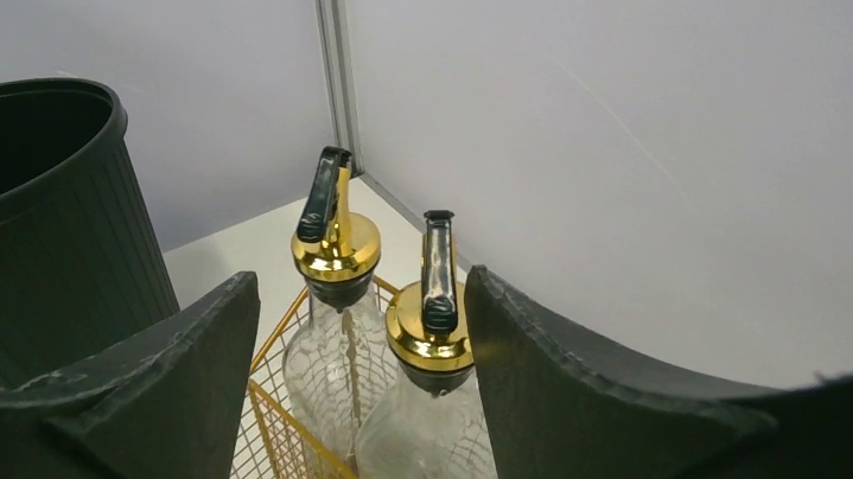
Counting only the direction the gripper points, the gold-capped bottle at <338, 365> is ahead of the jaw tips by 0.5 inches.
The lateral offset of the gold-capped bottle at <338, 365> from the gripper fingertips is 0.4 inches to the left.
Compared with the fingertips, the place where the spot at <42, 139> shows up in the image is higher.
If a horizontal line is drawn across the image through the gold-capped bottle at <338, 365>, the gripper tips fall above it.
